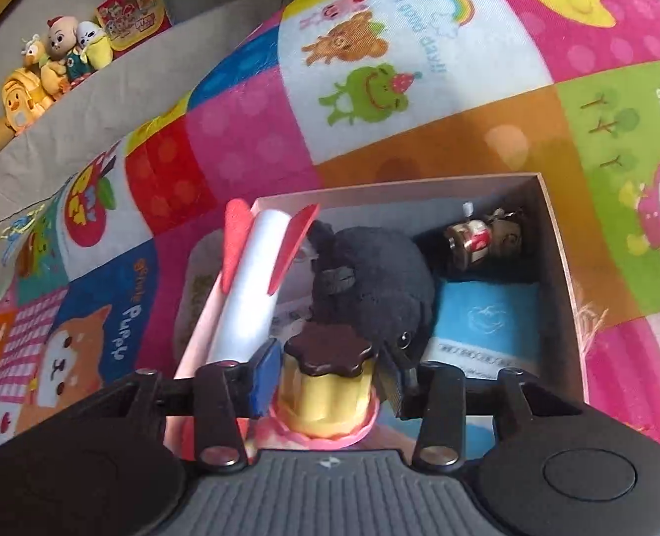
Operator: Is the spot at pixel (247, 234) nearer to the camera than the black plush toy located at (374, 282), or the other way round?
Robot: the black plush toy located at (374, 282)
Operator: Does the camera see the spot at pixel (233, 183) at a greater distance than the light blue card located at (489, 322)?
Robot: yes
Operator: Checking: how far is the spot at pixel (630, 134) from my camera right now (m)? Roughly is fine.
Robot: ~0.20 meters
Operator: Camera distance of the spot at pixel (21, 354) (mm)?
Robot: ~375 millimeters
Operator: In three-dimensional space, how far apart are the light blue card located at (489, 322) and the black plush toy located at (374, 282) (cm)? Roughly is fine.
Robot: ~6 centimeters
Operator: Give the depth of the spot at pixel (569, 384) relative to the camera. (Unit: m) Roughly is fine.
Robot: ~0.13 meters
